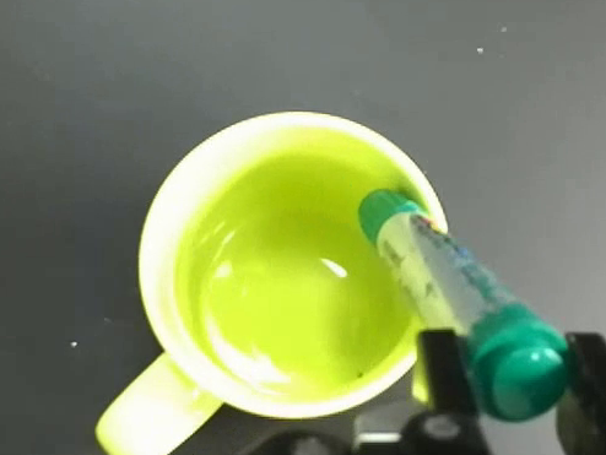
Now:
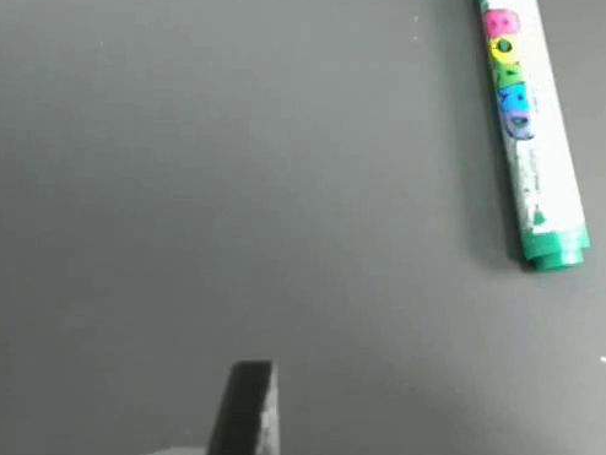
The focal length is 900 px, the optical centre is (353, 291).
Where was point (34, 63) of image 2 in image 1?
out of view
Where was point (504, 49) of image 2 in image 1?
out of view
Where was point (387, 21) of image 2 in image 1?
out of view
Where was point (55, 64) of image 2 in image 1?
out of view
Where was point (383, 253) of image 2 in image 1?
out of view
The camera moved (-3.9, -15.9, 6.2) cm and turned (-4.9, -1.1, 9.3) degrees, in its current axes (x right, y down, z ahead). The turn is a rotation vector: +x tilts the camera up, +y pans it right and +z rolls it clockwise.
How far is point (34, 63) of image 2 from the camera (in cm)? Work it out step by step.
Same point in image 1: out of view, so can't triangulate
Depth by eye ≈ 28.8 cm
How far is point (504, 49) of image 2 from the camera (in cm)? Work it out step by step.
Same point in image 1: out of view, so can't triangulate
Depth by eye ≈ 28.0 cm
